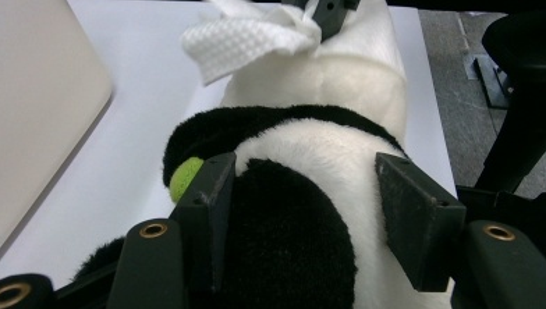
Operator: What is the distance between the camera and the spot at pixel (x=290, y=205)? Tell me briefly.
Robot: Depth: 9.3 centimeters.
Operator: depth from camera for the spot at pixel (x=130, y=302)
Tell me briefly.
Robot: Maybe 4.7 centimeters.
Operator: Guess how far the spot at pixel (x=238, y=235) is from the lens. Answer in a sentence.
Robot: That's 8.7 centimeters.
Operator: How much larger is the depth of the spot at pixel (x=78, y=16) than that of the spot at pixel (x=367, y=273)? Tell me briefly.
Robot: Roughly 31.9 centimeters.
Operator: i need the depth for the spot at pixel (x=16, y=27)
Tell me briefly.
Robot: Maybe 20.4 centimeters.
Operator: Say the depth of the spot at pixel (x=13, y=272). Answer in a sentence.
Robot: It's 22.0 centimeters away.
